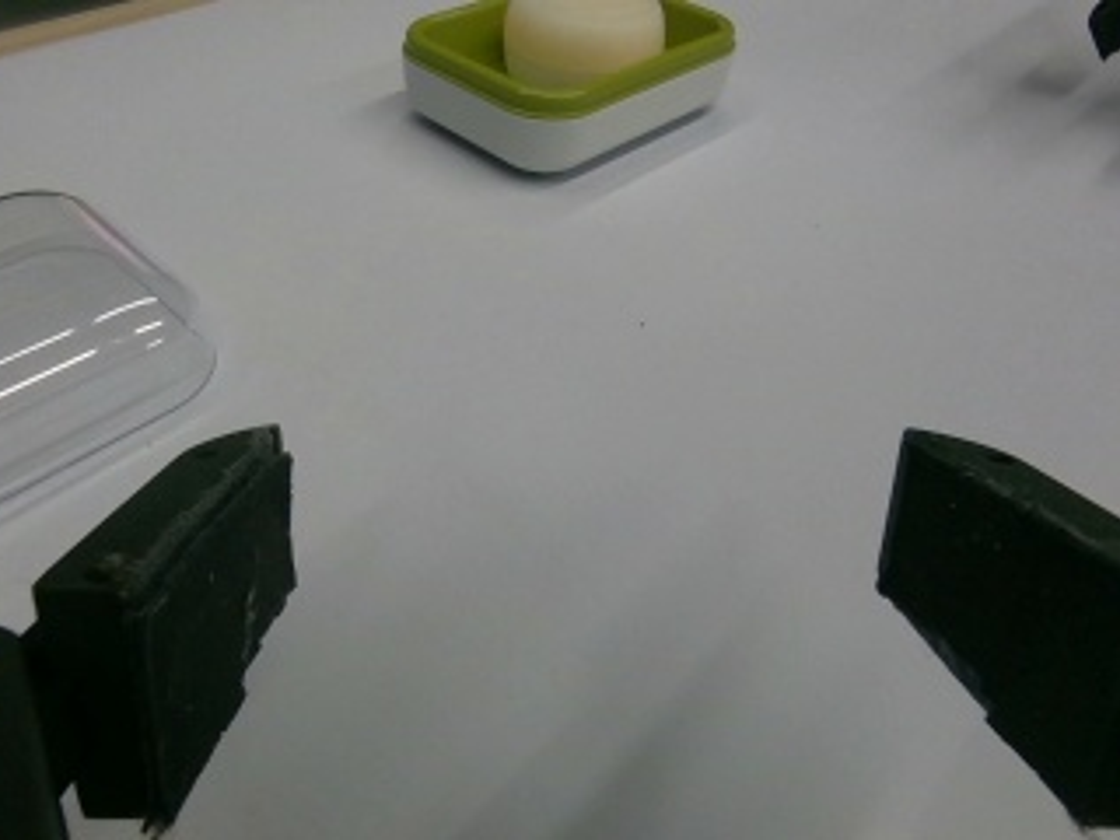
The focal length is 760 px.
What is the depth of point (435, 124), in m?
0.330
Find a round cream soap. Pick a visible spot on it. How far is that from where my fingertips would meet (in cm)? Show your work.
Where the fingertips would meet: pixel (586, 470), depth ≈ 11.4 cm
Round cream soap: pixel (575, 40), depth ≈ 29.9 cm
Ahead = object depth - fingertip depth = 29.9 - 11.4 = 18.5 cm
Right of the fingertips ≈ 1.2 cm
Down from the fingertips ≈ -15.8 cm
Total distance = √(ahead² + right² + down²) = √(18.5² + 1.2² + (-15.8)²) = 24.4 cm
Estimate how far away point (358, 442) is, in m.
0.208
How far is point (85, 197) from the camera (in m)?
0.278
